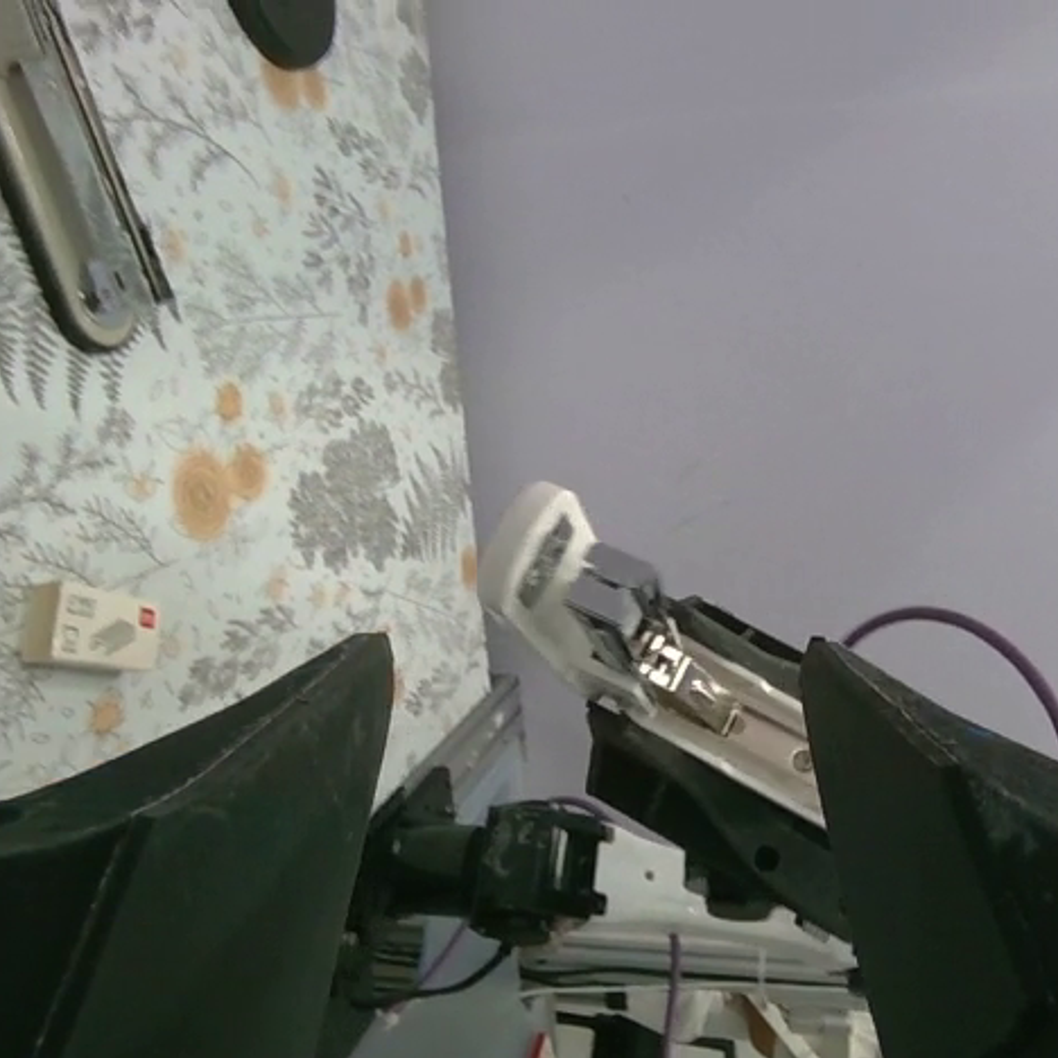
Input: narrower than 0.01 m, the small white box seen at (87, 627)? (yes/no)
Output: no
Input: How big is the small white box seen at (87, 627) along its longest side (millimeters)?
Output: about 54 mm
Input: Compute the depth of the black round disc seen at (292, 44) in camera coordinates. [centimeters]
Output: about 50.7 cm
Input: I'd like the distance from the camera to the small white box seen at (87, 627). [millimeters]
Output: about 347 mm
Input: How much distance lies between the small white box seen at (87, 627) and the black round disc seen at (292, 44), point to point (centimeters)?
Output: about 36.1 cm
